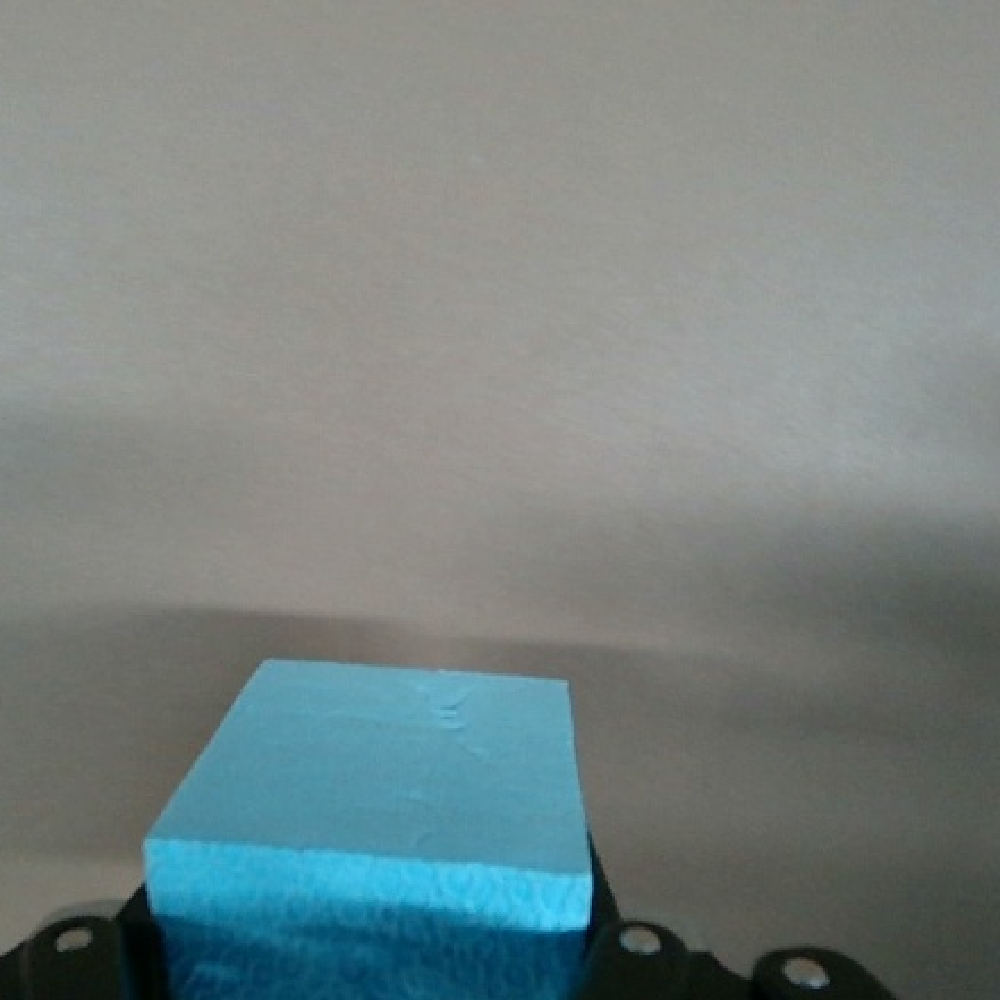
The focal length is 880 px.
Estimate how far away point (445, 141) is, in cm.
22.8
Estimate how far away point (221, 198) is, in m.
0.225
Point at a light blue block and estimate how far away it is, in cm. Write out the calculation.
Pixel: (370, 878)
Opposite edges: (148, 874), (590, 874)
Size in the image = 590 − 148 = 442 px
Physical size ≈ 5.9 cm
Distance = focal length × physical size / size in the image = 880 × 5.9 / 442 = 11.7 cm
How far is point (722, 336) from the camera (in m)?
0.240
